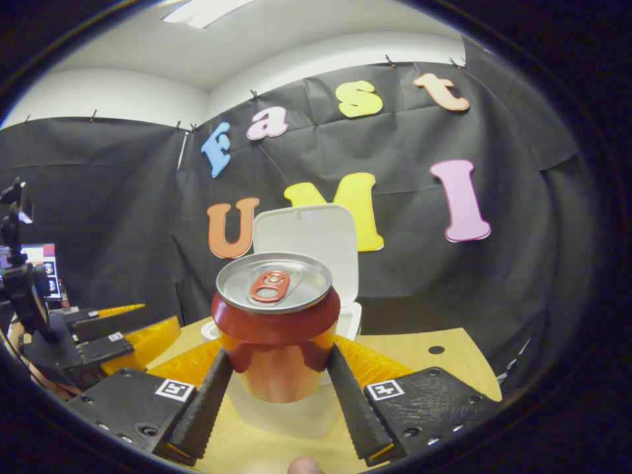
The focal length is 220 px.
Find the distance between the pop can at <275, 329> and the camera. 0.076 m
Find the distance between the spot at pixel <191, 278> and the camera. 0.952 m
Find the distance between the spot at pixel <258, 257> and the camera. 0.109 m
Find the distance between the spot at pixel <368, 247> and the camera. 0.680 m
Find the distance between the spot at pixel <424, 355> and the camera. 0.469 m
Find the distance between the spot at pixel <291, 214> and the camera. 0.352 m
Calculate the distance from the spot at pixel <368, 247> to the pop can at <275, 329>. 0.633 m
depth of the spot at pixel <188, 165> 1.031 m
